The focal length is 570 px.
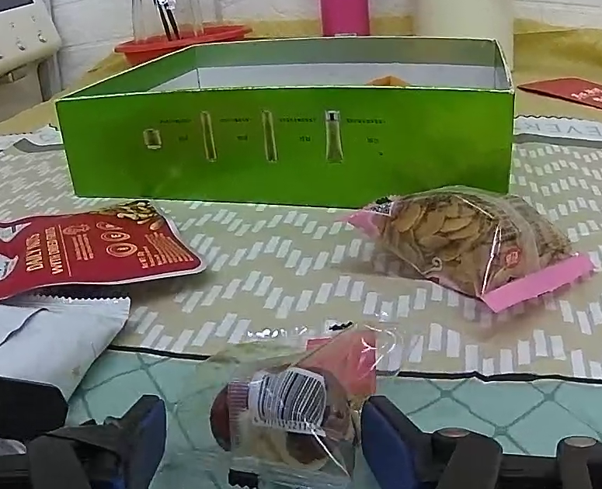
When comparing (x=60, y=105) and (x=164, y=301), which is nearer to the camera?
(x=164, y=301)

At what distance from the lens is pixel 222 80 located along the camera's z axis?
524mm

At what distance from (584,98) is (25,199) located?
530 mm

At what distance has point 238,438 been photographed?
0.417ft

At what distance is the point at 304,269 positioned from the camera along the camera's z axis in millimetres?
266

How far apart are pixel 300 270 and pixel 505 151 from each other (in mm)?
121

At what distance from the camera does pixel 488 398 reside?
18.0 cm

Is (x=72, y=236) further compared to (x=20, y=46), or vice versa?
(x=20, y=46)

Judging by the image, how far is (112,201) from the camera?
0.360 metres

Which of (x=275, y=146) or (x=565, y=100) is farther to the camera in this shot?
(x=565, y=100)

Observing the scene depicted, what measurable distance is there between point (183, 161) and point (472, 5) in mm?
470

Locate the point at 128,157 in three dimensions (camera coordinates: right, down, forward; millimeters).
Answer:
(-107, -55, 348)

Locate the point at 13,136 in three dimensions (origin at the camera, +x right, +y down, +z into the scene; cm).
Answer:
(-30.9, -11.9, 56.7)

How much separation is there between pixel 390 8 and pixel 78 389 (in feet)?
2.362

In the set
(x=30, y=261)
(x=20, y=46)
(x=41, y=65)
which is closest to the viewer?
(x=30, y=261)

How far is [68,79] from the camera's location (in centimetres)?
91.0

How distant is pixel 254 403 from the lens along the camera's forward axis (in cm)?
12.7

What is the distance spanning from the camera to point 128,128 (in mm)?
338

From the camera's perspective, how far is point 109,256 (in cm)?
25.3

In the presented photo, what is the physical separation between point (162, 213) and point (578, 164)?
27.6 cm

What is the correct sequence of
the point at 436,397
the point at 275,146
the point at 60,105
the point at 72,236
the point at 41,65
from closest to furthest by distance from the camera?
the point at 436,397, the point at 72,236, the point at 275,146, the point at 60,105, the point at 41,65

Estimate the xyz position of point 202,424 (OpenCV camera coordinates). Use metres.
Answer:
(-0.032, 0.058, 0.180)

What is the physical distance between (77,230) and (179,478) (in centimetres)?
16.3
